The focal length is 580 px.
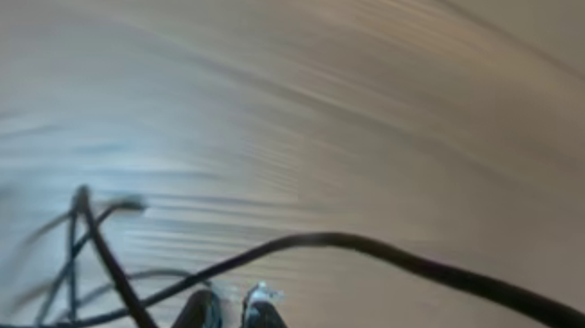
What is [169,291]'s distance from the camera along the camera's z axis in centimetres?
44.2

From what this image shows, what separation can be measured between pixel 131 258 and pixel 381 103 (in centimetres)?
28.4

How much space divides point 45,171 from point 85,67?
8.3 cm

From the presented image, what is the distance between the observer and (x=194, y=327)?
0.261 feet

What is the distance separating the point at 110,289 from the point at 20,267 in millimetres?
64

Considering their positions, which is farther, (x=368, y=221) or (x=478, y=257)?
(x=478, y=257)

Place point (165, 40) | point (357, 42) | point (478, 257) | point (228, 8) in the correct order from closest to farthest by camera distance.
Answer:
point (165, 40), point (228, 8), point (357, 42), point (478, 257)

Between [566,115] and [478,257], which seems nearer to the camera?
[478,257]

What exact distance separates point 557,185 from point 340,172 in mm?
312

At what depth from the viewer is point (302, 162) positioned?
51.8 centimetres

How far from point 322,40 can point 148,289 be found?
0.897 feet

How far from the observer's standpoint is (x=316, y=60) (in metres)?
0.539

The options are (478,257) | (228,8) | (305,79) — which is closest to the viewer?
(228,8)

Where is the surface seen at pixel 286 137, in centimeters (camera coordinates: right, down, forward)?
(-0.7, -2.4, 51.3)

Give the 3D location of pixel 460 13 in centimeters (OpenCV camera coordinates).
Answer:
(18.5, -16.8, 65.3)

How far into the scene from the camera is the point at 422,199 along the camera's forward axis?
590 millimetres

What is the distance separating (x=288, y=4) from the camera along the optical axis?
0.529 m

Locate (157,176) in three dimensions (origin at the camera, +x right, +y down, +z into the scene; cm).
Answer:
(-10.5, 0.9, 44.5)

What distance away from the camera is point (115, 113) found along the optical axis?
0.432 meters

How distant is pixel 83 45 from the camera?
423mm

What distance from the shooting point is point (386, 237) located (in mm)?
560

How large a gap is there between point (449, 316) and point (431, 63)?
0.254 metres

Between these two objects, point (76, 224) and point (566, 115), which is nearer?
point (76, 224)
